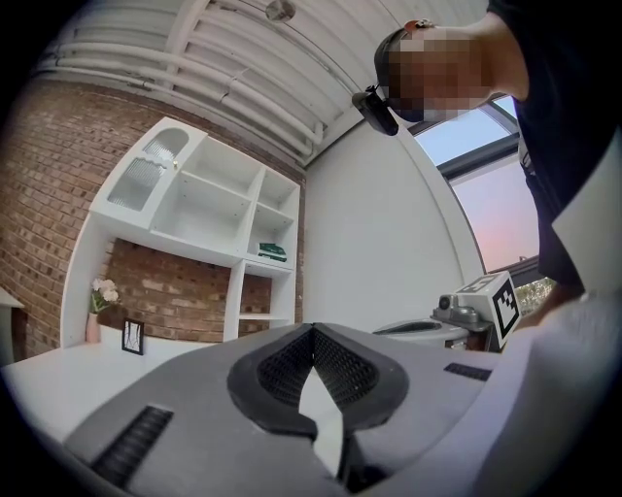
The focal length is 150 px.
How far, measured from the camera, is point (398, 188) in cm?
81.0

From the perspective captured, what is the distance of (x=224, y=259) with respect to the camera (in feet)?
2.137

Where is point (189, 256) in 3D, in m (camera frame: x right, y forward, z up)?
(-0.633, 0.621, -0.047)

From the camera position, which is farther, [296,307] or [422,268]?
[296,307]

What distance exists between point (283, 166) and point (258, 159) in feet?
1.023

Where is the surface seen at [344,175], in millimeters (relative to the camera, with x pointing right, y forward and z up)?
(285, 1221, 650)

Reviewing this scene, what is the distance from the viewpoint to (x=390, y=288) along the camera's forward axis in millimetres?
710

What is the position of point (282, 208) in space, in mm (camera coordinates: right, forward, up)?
(-241, 1132, 314)

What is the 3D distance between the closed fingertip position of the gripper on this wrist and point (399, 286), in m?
0.730

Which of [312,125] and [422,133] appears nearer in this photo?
[422,133]

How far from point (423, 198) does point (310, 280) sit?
96.2cm

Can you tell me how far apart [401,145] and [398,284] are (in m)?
0.988

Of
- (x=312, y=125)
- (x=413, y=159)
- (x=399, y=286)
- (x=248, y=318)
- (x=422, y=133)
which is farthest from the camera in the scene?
(x=312, y=125)

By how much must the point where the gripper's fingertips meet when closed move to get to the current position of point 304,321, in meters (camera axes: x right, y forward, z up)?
(-0.071, 0.978, -0.537)

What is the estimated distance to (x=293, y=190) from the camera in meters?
1.078

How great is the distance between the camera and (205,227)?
0.746 metres

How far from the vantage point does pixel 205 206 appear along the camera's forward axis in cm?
75.0

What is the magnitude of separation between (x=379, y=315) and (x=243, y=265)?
735 millimetres

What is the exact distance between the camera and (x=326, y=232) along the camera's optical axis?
3.901 ft

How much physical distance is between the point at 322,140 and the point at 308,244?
1069 millimetres

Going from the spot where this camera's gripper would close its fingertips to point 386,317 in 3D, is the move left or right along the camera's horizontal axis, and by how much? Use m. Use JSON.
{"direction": "right", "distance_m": 0.376}

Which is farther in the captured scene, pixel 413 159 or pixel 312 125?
pixel 312 125

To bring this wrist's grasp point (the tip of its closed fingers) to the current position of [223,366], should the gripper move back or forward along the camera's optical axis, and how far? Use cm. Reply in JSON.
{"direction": "back", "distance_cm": 6.2}

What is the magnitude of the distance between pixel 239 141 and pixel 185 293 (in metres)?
1.414

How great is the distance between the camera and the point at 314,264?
1186 millimetres

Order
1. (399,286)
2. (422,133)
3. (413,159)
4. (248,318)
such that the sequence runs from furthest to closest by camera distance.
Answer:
(422,133) > (413,159) > (399,286) > (248,318)

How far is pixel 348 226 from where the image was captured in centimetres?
103.5
